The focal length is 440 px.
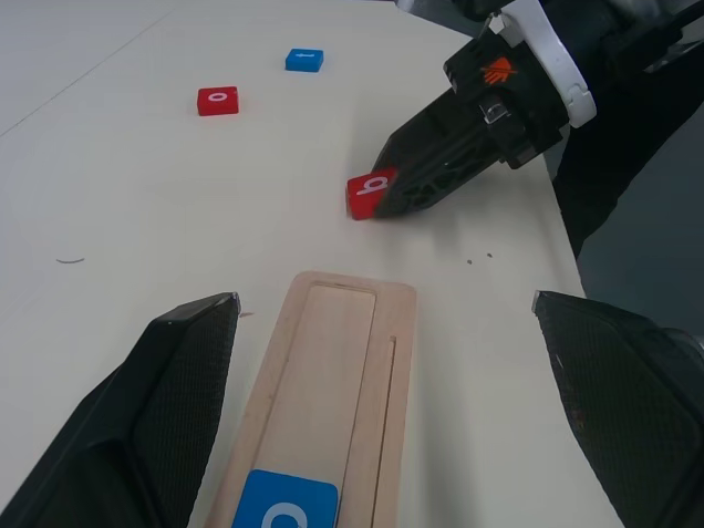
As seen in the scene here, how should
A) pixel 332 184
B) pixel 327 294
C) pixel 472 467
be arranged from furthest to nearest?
pixel 332 184 > pixel 327 294 > pixel 472 467

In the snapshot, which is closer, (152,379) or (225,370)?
(152,379)

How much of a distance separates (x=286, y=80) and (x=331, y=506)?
354mm

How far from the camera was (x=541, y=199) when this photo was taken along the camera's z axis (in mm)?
268

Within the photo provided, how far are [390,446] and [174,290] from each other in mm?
127

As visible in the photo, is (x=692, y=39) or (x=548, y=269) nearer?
(x=692, y=39)

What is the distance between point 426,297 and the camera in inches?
8.34

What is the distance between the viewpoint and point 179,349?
7.1 cm

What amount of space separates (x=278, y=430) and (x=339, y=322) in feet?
0.179

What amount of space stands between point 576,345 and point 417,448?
0.093 meters

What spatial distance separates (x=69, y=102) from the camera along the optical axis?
0.352 meters

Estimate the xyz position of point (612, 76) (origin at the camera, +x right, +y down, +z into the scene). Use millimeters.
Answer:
(111, -80, 184)

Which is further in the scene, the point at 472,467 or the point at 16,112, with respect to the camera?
the point at 16,112

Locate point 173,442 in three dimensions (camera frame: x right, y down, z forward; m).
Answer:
(-0.028, 0.028, 0.067)

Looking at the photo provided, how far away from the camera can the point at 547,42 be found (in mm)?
176

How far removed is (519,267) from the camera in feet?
0.746

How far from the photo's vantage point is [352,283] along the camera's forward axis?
0.211m

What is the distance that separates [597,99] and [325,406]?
175mm

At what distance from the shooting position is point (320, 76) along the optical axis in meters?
0.397

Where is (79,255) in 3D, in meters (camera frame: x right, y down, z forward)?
(-0.145, -0.005, 0.229)

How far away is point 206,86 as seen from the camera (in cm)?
37.7

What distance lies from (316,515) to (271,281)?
113 millimetres

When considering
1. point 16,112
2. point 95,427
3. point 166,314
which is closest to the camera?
point 95,427
